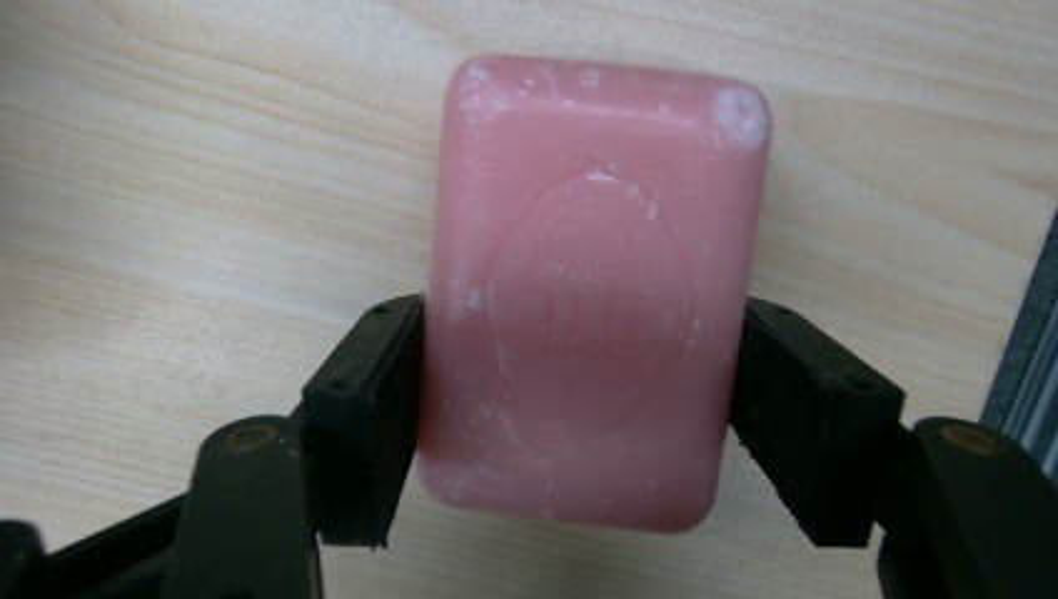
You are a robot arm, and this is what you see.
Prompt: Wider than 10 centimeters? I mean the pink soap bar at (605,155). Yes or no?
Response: no

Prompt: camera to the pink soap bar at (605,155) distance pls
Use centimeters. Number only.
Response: 7.5

